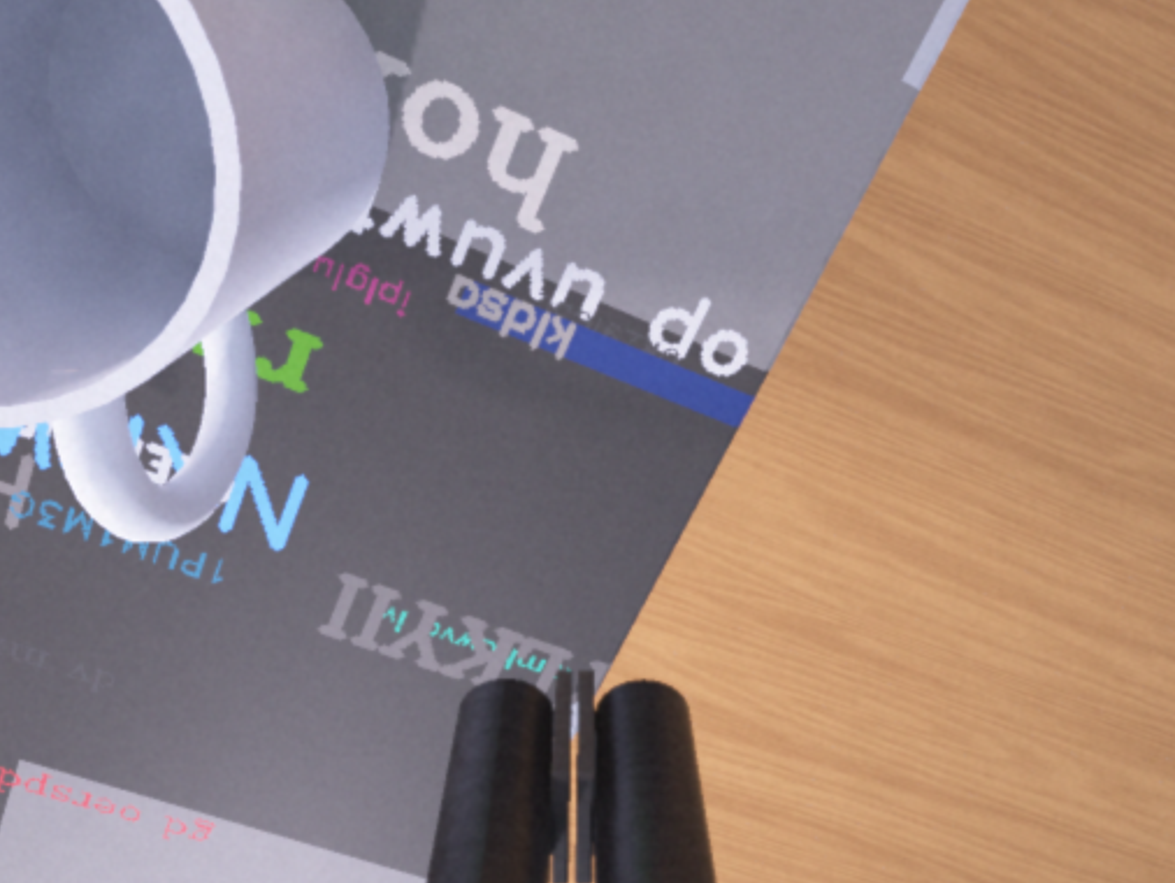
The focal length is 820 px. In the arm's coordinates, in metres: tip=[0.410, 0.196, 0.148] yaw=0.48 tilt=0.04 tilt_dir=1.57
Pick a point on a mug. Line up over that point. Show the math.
Mug: pixel (82, 145)
Going straight down, the gripper lands at: (571, 387)
Gap right in the picture ≈ -0.110 m
Gap up in the picture ≈ 0.057 m
Picture right, in the arm's axes = (cos(yaw), sin(yaw)) = (cos(0.48), sin(0.48)) = (0.887, 0.462)
Picture up, in the arm's axes = (-sin(yaw), cos(yaw)) = (-0.462, 0.887)
Move = gap right * picture right + gap up * picture up = -0.110 * (0.887, 0.462) + 0.057 * (-0.462, 0.887) = (-0.124, 0.000) m
Goal = tip + move = (0.410, 0.196) + (-0.124, 0.000) = (0.286, 0.196) m
Length of the move = sqrt((-0.124)^2 + 0.000^2) = 0.124 m
Lined up already (within 0.02 m)? 0.124 >= 0.02, so no
